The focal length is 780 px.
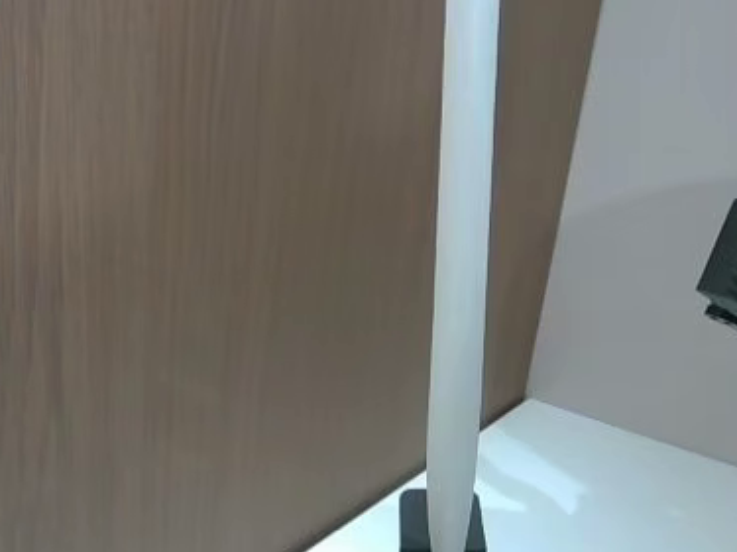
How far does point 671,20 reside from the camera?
67.4cm

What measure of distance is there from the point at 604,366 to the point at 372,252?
38.2 centimetres

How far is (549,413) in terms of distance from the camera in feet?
2.54

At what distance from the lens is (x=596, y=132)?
0.72 metres

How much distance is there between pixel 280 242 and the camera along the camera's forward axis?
39.3 centimetres

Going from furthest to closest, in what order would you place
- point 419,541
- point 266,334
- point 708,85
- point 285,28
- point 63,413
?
point 708,85 → point 266,334 → point 285,28 → point 63,413 → point 419,541

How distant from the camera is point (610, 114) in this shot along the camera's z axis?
71.5 cm

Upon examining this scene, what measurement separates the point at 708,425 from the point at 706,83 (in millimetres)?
311

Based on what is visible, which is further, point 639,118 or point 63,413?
point 639,118

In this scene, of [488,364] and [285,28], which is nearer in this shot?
[285,28]

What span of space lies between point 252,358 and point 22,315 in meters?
0.14

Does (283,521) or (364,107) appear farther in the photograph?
(283,521)

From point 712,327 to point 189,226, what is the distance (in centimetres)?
53.3

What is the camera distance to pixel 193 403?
36.7cm

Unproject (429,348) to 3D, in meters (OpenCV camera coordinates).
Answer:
(0.045, 0.054, 0.569)

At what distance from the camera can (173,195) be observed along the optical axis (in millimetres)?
327

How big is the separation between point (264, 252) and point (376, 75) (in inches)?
4.73

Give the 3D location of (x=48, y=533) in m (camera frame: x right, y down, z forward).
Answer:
(-0.130, 0.105, 0.311)

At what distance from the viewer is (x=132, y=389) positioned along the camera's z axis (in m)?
0.33

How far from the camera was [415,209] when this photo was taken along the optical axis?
501 mm

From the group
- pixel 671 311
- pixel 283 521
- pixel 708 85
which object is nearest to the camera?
pixel 283 521

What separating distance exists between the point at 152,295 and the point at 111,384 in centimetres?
4.0

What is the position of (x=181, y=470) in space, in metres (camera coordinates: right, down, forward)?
(-0.090, 0.094, 0.371)
